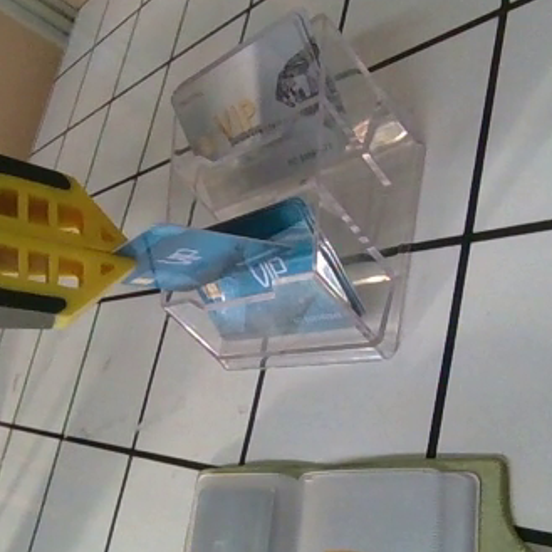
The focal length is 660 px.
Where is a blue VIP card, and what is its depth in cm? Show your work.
Position in the image: (175, 257)
Edges: (128, 256), (264, 256)
Size in pixels = 264 - 128 = 136 px
Actual size ~ 5.1 cm
Depth = focal length * actual size / size in pixels = 660 * 5.1 / 136 = 24.7 cm
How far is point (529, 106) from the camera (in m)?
0.238
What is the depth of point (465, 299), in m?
0.234
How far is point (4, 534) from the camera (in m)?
0.479
